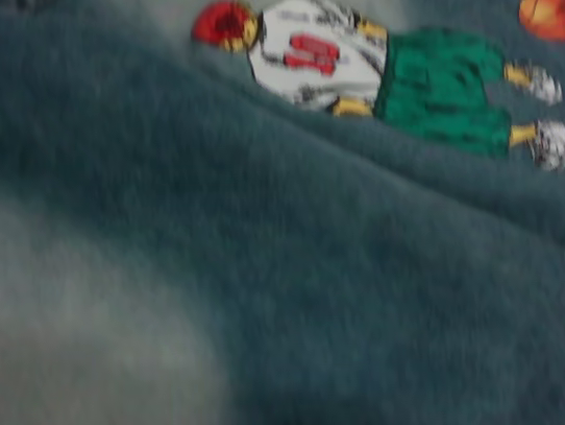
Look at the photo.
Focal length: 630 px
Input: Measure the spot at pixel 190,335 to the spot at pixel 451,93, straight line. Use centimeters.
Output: 14.2 cm
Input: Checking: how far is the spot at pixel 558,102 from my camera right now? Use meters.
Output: 0.262 m
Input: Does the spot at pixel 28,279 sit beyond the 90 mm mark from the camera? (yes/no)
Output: yes
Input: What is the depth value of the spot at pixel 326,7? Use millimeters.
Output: 269 mm
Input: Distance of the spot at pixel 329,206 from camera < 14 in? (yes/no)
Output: yes
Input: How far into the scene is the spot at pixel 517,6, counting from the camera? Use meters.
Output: 0.278 m
